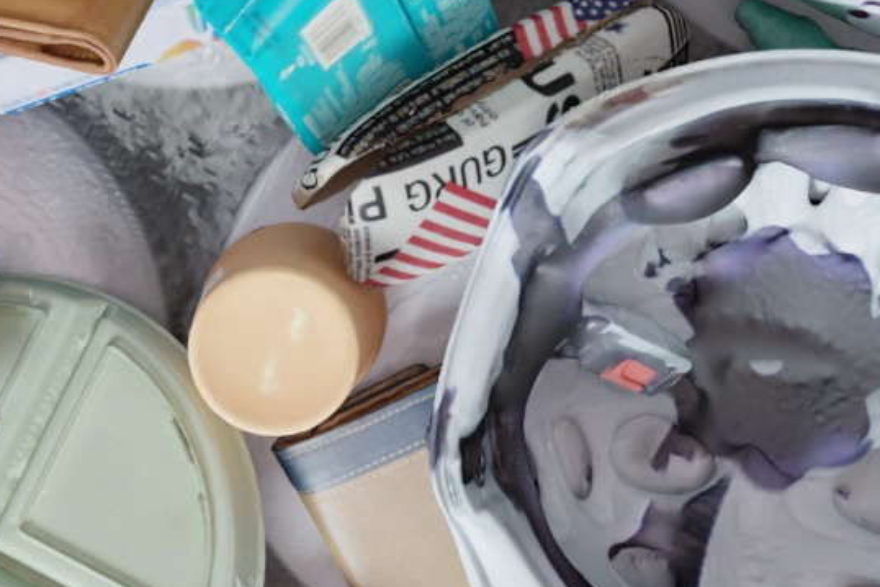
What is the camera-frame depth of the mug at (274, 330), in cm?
56.6
